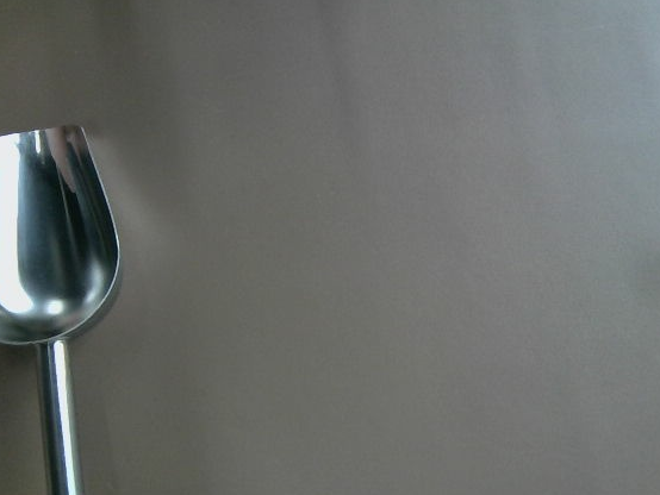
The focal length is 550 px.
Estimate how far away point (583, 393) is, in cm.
39.0
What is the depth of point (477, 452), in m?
0.381
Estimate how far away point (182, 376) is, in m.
0.370
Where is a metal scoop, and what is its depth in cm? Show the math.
Location: (41, 249)
Endpoints: (45, 130), (45, 452)
Size in the image = 452 − 130 = 322 px
Actual size ≈ 20.5 cm
Depth = focal length × actual size ÷ size in the image = 550 × 20.5 ÷ 322 = 35.0 cm
